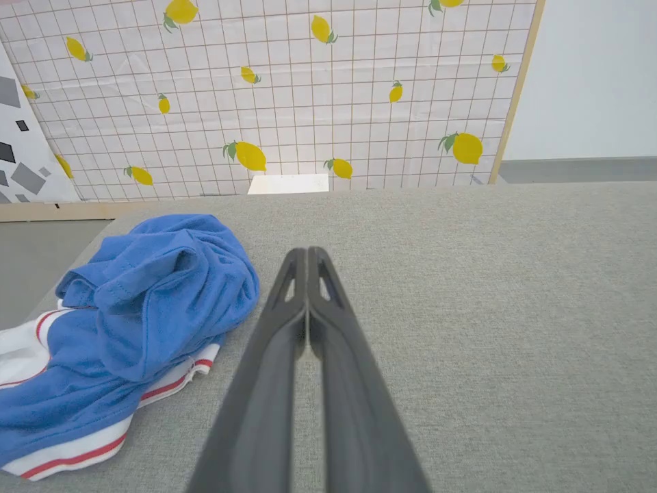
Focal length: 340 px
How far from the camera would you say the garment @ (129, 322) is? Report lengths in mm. 204 millimeters
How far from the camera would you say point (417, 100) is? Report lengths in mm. 782 millimeters
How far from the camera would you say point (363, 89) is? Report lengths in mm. 762 millimeters
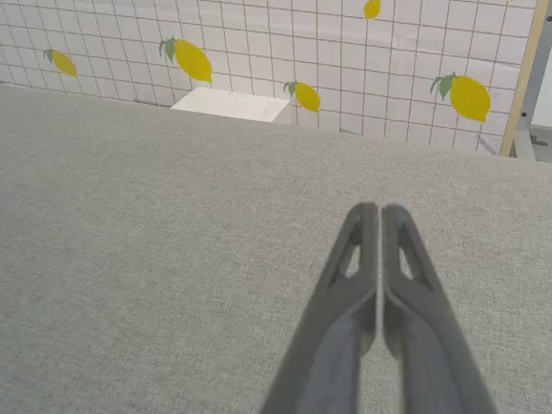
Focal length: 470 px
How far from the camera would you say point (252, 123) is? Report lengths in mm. 444 millimeters
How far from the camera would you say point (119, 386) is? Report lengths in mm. 241 millimeters
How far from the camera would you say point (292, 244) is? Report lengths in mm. 308 millimeters
